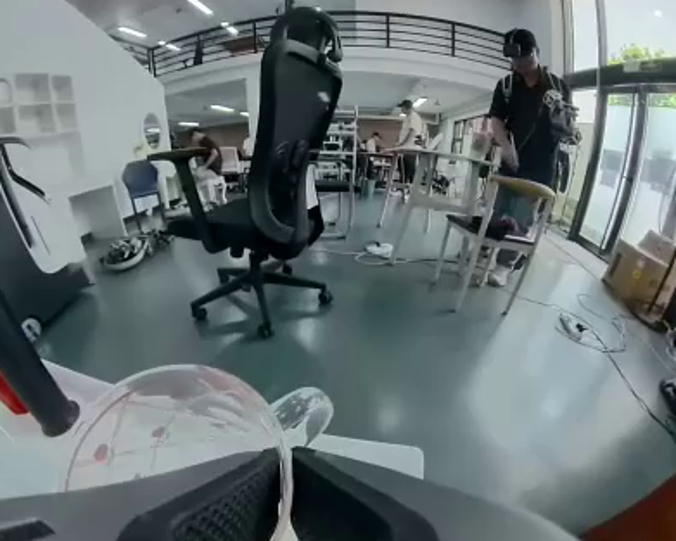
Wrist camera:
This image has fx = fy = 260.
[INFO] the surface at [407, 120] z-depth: 418 centimetres
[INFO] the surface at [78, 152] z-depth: 191 centimetres
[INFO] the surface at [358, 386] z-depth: 85 centimetres
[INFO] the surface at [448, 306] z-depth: 141 centimetres
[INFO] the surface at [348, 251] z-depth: 200 centimetres
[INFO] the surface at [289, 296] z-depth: 134 centimetres
